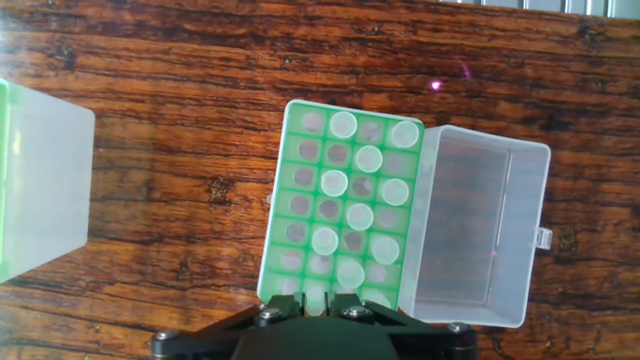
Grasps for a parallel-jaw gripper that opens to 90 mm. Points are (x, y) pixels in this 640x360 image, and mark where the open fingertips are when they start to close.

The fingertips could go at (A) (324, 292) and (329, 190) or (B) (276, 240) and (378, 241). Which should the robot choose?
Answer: B

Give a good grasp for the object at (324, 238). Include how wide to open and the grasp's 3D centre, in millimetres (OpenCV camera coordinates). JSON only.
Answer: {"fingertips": [[297, 238], [356, 240]], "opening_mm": 35, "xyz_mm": [2, 38, 265]}

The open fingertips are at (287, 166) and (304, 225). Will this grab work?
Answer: No

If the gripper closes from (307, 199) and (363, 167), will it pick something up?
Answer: No

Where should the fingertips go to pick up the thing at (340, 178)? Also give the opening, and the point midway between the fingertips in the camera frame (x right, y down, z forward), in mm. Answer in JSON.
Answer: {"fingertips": [[327, 152], [342, 212]], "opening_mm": 37, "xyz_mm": [7, 4, 267]}

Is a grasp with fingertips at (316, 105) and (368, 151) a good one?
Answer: No

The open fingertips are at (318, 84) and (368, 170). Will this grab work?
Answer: No

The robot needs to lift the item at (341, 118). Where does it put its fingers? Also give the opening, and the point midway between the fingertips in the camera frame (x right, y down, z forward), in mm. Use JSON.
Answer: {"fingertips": [[314, 137], [375, 117]], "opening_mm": 37, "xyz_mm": [13, -28, 265]}

